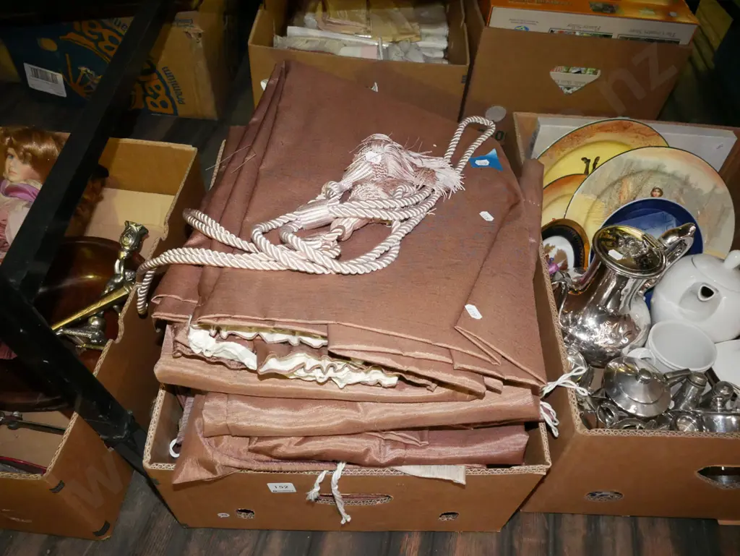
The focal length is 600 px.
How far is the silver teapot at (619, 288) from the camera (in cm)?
86.3
